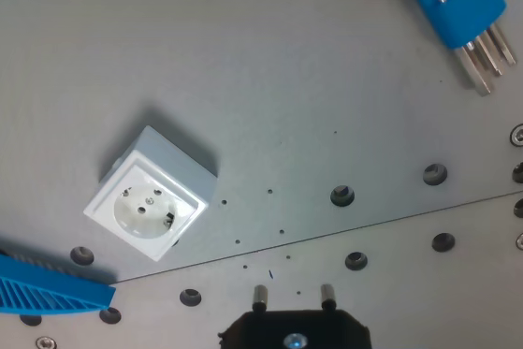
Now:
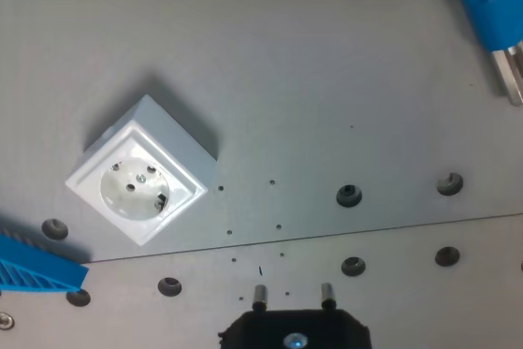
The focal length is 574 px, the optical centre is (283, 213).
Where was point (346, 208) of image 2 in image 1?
[341, 207]
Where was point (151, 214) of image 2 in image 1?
[161, 232]
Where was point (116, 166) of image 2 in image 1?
[126, 192]
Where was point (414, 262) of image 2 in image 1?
[413, 251]
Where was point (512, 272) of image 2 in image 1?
[508, 251]
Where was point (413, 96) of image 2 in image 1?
[387, 98]
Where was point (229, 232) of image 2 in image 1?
[237, 241]
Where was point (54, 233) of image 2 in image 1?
[82, 259]
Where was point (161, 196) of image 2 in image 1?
[169, 215]
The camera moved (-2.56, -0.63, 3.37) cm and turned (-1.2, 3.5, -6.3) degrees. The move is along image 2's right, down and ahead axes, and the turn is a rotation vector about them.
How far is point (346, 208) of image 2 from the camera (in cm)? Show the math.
In image 1: (341, 207)
Lens distortion: small
Without the rotation = (341, 207) rotated by (1.2, -3.5, 6.3) degrees = (307, 200)
Parallax in x = 307 − 346 = -39 px
Pixels from centre = 307 − 283 = 24 px
Depth = (focal length × move right − pixels from centre × move ahead) / parallax = (574 × (-2.56) − 24 × 3.37) / (-39) = (-1469.44 − 80.88) / (-39) = -1550.32 / (-39) = 39.8 cm
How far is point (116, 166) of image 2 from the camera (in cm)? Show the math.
In image 1: (126, 192)
Lens distortion: small
Without the rotation = (126, 192) rotated by (1.2, -3.5, 6.3) degrees = (91, 160)
Parallax in x = 91 − 116 = -25 px
Pixels from centre = 91 − 283 = -192 px
Depth = (focal length × move right − pixels from centre × move ahead) / parallax = (574 × (-2.56) − (-192) × 3.37) / (-25) = (-1469.44 − (-647.04)) / (-25) = -822.4 / (-25) = 32.9 cm
